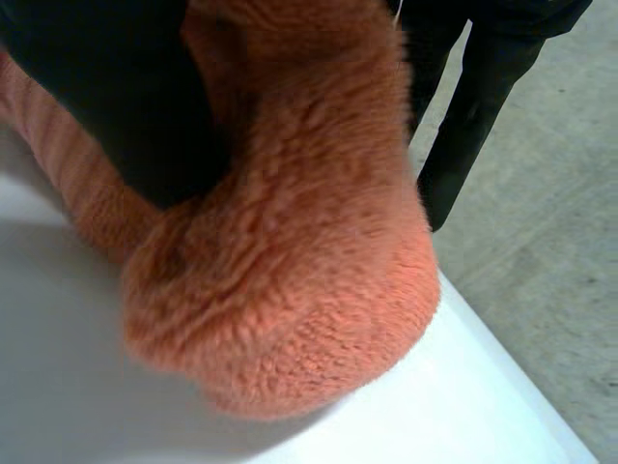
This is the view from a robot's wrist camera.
Q1. Could you tell me how far apart the spot at pixel (530, 347) and the spot at pixel (535, 311) really are?
A1. Estimated: 5.2cm.

Q2. depth check: the spot at pixel (540, 74) vs the spot at pixel (476, 379), which is farther
A2. The spot at pixel (540, 74), it's more distant.

Q3. For the spot at pixel (443, 253) and the spot at pixel (597, 196), whose distance to the camera is larger?
A3. The farther one is the spot at pixel (443, 253).

Q4. From where this photo was taken, how far away is the spot at pixel (535, 311)?
A4. The spot at pixel (535, 311) sits about 55.4cm away.

Q5. Does the spot at pixel (436, 341) appear deeper in the image than the spot at pixel (530, 347)?
A5. No

Q6. Now find how far the spot at pixel (476, 379) is from the spot at pixel (443, 253).
A6. Around 33.7cm, point to point.

Q7. Judging from the image, how far is the spot at pixel (540, 74) from the spot at pixel (436, 341)?
A7. About 51.1cm, straight-line.

